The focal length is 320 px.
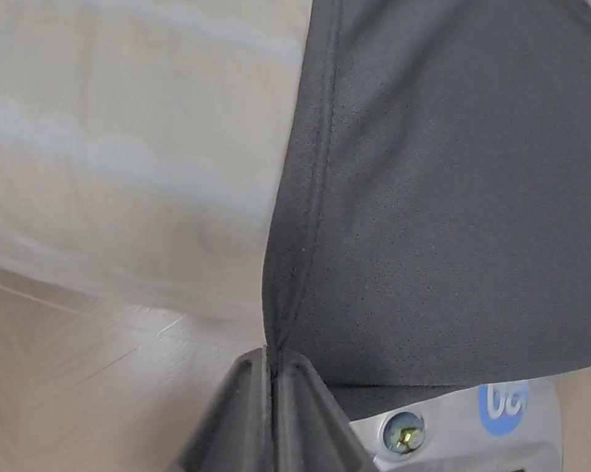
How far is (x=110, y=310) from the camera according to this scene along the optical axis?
456 millimetres

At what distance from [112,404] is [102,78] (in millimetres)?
505

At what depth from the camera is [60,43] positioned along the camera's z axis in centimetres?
10.2

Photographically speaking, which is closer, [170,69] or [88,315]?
[170,69]

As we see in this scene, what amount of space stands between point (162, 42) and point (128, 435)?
0.54m

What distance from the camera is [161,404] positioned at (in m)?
0.46

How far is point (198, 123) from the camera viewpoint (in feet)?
0.38

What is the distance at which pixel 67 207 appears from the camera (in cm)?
11.0

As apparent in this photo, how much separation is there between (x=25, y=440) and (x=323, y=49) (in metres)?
0.65

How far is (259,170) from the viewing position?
0.12 m

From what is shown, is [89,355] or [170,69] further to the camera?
[89,355]

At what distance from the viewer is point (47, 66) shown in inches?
3.89

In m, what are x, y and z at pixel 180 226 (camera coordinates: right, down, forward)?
(-0.044, -0.003, 0.119)

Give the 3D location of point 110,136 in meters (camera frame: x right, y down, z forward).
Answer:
(-0.070, -0.037, 0.106)

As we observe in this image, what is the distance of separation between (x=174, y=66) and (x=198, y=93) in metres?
0.02

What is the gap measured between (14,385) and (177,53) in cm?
57.1

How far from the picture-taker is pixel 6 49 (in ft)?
0.30

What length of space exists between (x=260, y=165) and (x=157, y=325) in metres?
0.44

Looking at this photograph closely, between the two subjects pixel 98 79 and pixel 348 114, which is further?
pixel 348 114

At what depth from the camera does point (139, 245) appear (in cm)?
12.2

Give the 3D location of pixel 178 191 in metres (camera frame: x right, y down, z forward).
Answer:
(-0.044, -0.016, 0.115)
